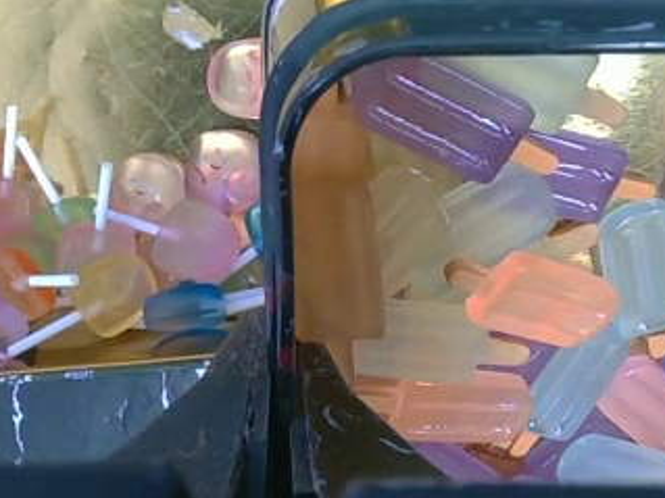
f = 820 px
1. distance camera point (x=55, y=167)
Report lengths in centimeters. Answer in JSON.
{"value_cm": 23.6}
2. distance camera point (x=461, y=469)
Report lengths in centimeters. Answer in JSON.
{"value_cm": 16.4}
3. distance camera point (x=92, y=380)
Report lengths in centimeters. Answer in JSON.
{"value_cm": 24.6}
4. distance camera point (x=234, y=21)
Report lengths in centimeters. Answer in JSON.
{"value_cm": 22.2}
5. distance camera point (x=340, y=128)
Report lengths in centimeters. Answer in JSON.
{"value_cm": 14.2}
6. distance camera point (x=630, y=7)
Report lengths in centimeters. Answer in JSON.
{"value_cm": 9.9}
